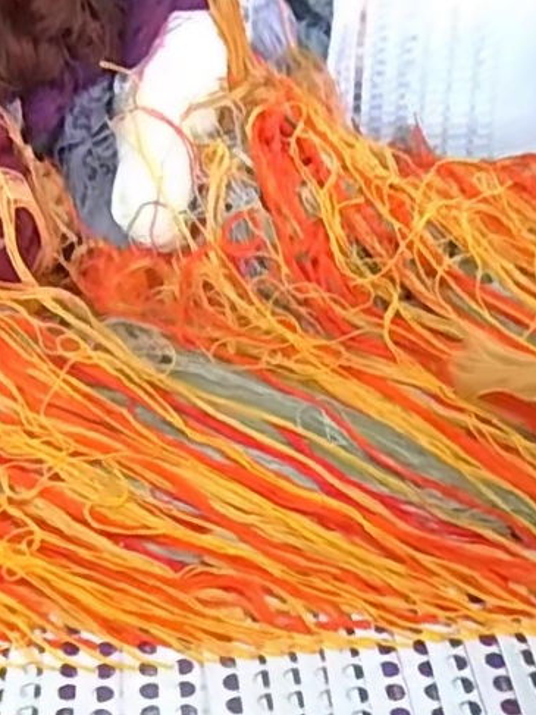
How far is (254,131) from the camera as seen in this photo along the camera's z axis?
1.971ft

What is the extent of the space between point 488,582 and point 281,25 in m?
0.46

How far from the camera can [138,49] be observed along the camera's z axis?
0.59m

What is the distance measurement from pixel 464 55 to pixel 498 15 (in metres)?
0.04

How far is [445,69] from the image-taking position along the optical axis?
729 mm

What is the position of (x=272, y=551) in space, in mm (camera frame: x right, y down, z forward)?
(3, 116, 490)

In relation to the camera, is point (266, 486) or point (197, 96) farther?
point (197, 96)

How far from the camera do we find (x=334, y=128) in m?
0.65

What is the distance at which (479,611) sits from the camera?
18.39 inches

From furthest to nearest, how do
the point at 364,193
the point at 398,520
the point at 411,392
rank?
the point at 364,193 → the point at 411,392 → the point at 398,520

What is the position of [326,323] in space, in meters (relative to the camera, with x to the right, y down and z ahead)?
(0.041, -0.023, 0.598)

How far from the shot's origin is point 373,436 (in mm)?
539

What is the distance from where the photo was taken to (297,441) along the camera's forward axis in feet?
1.76

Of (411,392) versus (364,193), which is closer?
(411,392)

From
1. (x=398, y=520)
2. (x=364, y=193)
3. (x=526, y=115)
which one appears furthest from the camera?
(x=526, y=115)

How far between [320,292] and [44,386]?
20.3 centimetres

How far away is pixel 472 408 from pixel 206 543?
0.20m

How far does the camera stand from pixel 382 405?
1.833 ft

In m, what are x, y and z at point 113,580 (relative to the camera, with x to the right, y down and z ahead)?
(-0.092, 0.133, 0.480)

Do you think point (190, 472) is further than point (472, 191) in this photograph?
No

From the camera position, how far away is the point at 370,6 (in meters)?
0.71

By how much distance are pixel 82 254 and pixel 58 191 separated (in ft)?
0.16

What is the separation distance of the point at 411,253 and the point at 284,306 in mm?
98
